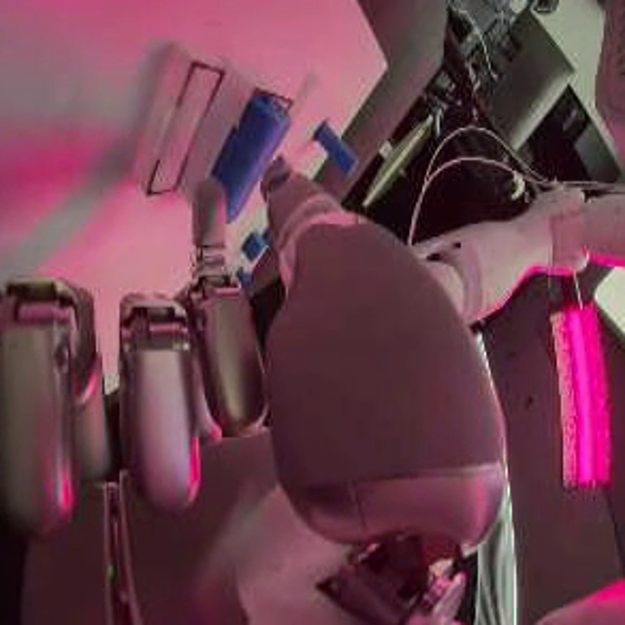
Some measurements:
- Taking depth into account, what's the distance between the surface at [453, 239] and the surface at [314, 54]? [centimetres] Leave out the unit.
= 29
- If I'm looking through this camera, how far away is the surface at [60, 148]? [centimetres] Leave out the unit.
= 7
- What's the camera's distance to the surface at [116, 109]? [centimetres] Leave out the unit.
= 8
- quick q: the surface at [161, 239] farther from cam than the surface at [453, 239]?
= No.
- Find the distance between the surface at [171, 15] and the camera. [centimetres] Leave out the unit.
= 7
